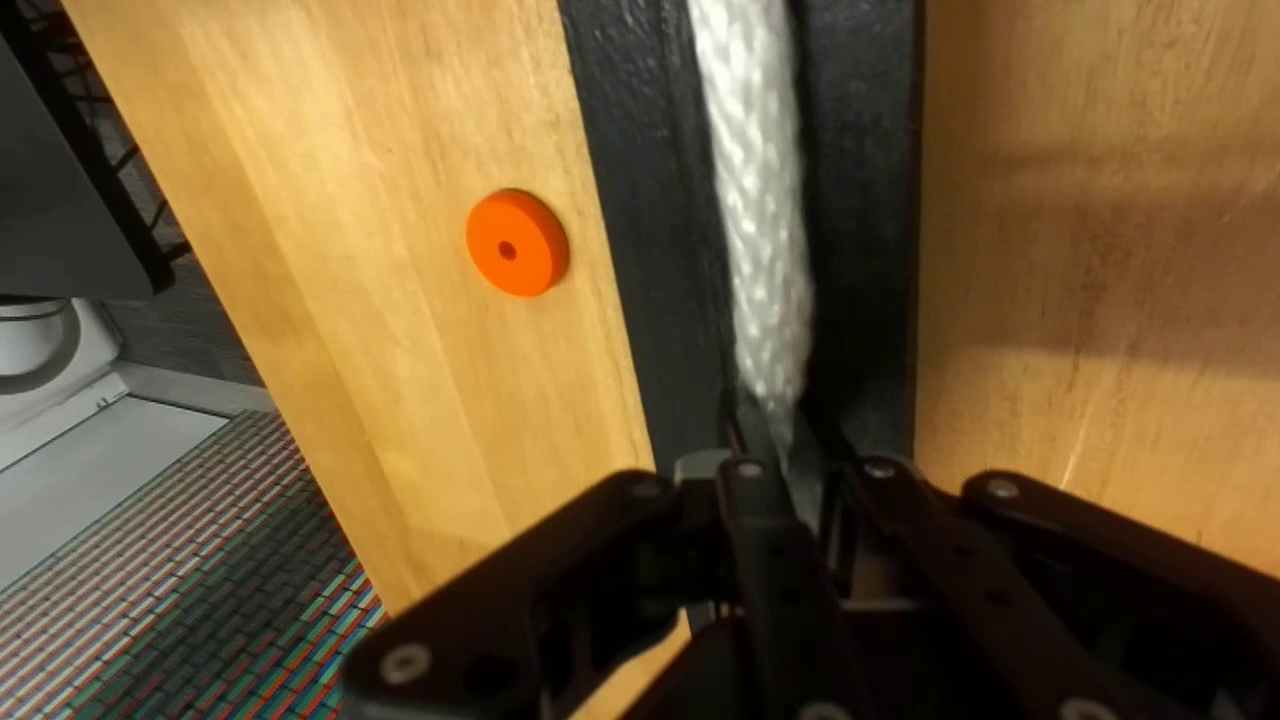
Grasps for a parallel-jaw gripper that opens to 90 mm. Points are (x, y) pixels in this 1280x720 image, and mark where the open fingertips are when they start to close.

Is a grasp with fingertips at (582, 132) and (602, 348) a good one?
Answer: No

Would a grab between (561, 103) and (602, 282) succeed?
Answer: No

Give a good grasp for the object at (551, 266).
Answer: [[466, 171], [574, 307]]

